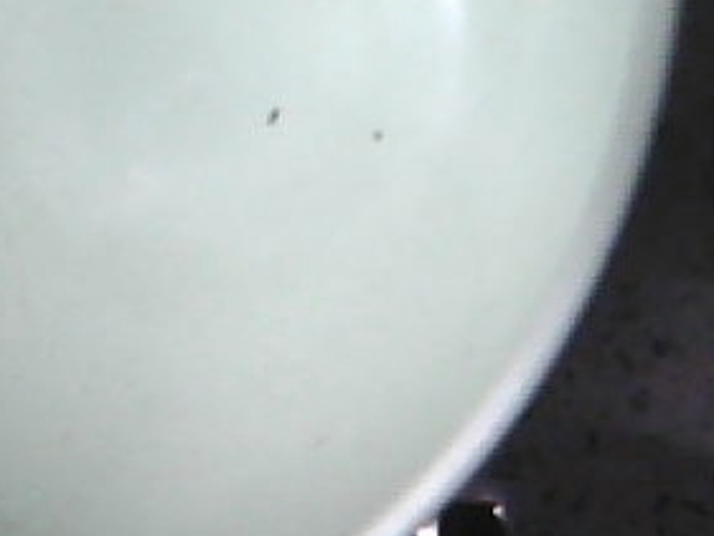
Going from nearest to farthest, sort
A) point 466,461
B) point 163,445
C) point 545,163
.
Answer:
point 466,461 → point 545,163 → point 163,445

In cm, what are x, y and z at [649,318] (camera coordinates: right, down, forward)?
(3.4, 0.6, 14.5)

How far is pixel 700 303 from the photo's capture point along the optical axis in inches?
5.65

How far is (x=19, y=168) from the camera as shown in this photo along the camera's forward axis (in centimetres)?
16.4

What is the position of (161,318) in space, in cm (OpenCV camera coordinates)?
(-2.4, 0.6, 15.6)

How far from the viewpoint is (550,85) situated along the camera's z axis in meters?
0.124

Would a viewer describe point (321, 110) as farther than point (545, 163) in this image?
Yes

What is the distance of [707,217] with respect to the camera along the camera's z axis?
14.4cm

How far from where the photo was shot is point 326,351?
14.5 cm

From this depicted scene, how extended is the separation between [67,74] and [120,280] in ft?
0.093

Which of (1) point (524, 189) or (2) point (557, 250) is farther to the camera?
(1) point (524, 189)

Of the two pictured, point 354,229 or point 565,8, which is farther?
point 354,229

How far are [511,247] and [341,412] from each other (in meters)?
0.029

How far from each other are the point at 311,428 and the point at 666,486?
0.138 ft

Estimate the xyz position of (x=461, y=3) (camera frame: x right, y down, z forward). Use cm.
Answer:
(1.2, -3.1, 14.7)

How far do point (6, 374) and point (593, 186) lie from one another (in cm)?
8.7

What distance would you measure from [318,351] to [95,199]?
0.038 metres

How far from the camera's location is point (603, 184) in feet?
0.300

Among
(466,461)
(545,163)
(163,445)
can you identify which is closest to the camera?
(466,461)

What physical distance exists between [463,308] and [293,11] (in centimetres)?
5.1

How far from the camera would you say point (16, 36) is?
0.543ft

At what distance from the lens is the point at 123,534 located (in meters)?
0.133

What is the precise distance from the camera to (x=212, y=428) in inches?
5.69
